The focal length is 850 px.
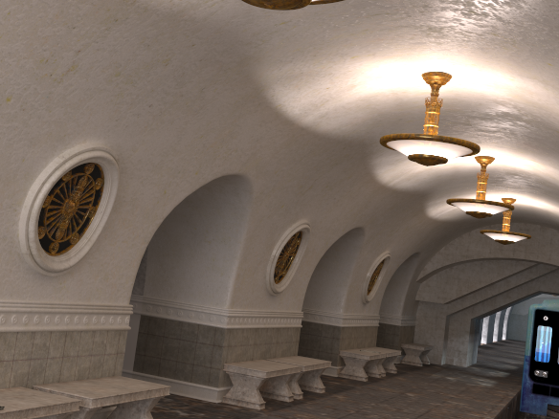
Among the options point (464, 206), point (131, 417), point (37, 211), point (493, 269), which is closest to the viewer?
point (37, 211)

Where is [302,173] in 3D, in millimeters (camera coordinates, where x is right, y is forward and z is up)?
(307, 11338, 479)

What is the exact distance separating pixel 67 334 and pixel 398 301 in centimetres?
1583

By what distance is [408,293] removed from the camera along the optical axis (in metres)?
22.8

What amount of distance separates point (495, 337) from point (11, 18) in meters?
47.7

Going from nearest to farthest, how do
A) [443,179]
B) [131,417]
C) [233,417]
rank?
[131,417] < [233,417] < [443,179]

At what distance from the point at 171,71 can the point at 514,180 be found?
968 cm

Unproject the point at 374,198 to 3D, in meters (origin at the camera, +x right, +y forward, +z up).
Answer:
(1.61, 14.61, 0.19)

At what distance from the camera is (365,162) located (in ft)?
40.7

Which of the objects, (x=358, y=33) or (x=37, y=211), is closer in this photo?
(x=37, y=211)

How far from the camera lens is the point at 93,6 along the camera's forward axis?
18.9 ft

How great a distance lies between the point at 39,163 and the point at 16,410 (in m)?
1.92

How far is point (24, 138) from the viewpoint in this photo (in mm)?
6323

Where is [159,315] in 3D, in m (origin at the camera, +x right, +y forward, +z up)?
(-1.65, 11.62, -1.45)

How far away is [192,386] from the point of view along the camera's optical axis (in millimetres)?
11354

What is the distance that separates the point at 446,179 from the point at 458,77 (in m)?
6.60

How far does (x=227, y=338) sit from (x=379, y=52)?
4.83 meters

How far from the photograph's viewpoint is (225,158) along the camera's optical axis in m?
9.29

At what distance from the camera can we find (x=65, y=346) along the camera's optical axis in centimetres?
769

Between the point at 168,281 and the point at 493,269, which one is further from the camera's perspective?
the point at 493,269

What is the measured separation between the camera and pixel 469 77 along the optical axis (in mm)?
8822

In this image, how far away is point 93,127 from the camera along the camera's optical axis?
6973 millimetres

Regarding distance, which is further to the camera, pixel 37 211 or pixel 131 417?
pixel 131 417
